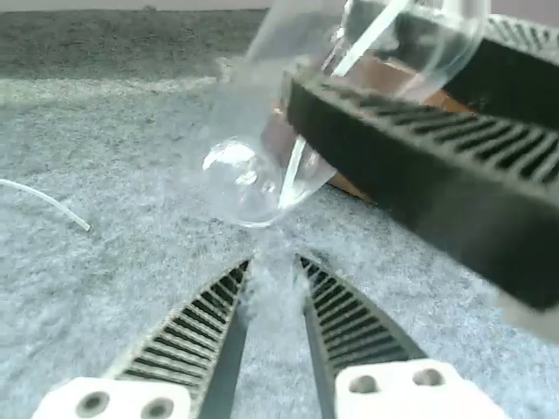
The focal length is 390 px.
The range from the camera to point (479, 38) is 11 cm.
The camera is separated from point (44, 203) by 23 cm.
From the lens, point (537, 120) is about 10 cm away.
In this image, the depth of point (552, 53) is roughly 10 cm.
